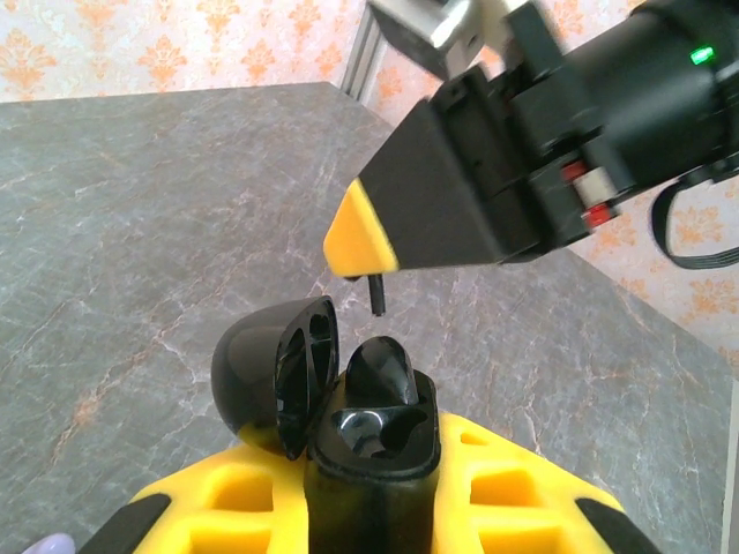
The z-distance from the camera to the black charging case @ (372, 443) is 7.7 centimetres.
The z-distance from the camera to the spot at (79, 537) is 21.6 centimetres.
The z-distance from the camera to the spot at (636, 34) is 13.9 centimetres.
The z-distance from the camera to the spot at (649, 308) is 56.7 centimetres.
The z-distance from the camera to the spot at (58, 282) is 31.1 centimetres.
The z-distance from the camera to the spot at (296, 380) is 7.6 centimetres.
